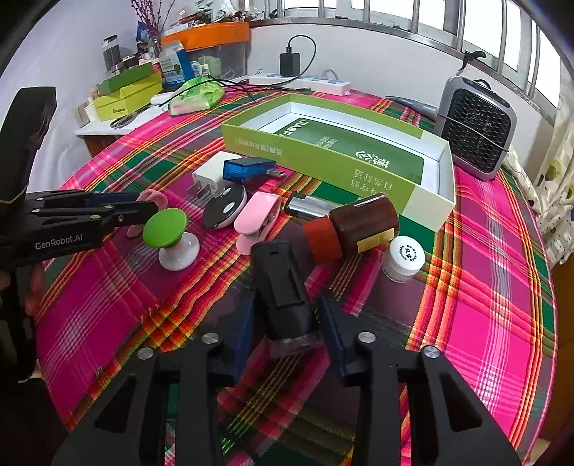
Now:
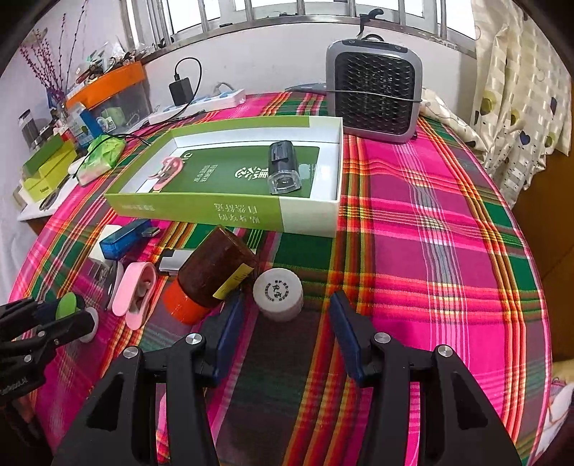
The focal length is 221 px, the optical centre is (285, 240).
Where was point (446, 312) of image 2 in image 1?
[499, 316]
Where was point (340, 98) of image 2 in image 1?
[449, 125]
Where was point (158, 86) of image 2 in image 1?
[259, 52]
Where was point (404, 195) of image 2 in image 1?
[482, 222]
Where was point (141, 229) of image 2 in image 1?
[266, 166]
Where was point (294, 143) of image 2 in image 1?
[404, 148]
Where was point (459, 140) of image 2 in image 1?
[523, 195]
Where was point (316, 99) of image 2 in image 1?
[414, 116]
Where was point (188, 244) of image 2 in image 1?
[315, 194]
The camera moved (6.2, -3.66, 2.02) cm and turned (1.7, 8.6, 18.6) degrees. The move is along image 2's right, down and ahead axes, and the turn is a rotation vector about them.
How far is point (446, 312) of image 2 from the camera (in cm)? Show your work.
Same point in image 1: (499, 316)
Lens distortion: too large to triangulate
Depth by eye ≈ 10.9 cm
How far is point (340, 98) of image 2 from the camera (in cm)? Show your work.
Same point in image 1: (449, 125)
Lens distortion: too large to triangulate
Depth by eye ≈ 21.4 cm
